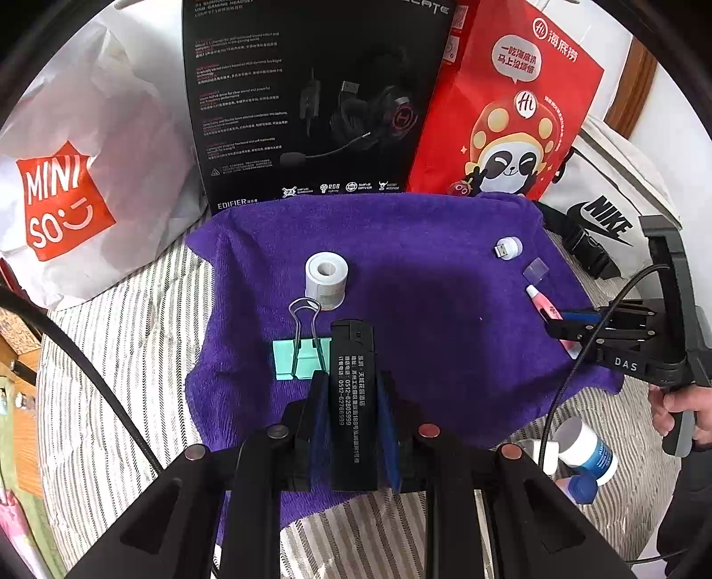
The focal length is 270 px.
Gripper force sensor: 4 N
What's the range from the camera to the surface at (226,114)? Answer in cm.
15.6
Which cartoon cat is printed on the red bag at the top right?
It's a panda, not a cat
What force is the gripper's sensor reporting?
The gripper's sensor is reporting a force of 4 N.
What distance is the purple towel @ (426,276) from the camera at? Answer in cm.
22.7
Estimate depth: the surface at (123,268). Answer in cm.
17.7
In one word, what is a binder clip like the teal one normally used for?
Fastening
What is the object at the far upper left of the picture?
A white plastic bag
